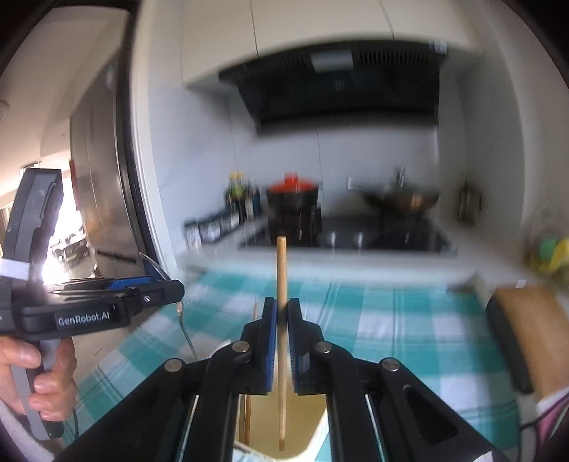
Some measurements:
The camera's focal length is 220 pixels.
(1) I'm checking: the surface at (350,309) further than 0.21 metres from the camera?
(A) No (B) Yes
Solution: B
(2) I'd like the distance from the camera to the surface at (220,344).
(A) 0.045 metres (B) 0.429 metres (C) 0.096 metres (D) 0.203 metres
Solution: B
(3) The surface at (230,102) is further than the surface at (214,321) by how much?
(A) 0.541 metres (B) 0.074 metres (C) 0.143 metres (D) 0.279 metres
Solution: A
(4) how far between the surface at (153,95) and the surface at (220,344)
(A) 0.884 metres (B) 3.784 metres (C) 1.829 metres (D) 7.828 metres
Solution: A
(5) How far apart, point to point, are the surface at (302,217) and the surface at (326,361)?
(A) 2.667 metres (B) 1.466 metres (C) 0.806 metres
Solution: C
